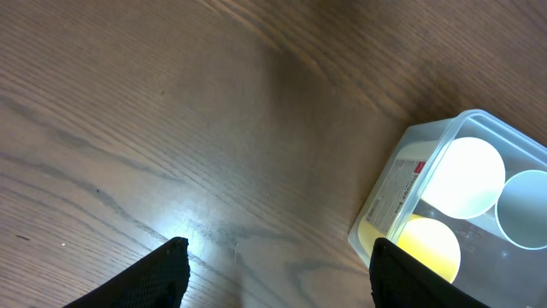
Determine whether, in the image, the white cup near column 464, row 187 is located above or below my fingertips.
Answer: above
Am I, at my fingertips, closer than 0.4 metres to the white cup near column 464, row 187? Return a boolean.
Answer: true
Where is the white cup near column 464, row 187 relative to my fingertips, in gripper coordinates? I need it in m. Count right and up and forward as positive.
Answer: 0.175, -0.067, 0.145
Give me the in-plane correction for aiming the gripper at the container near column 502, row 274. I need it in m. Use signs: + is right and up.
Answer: 0.299, -0.229
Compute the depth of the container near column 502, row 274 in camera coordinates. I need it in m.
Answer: 0.362
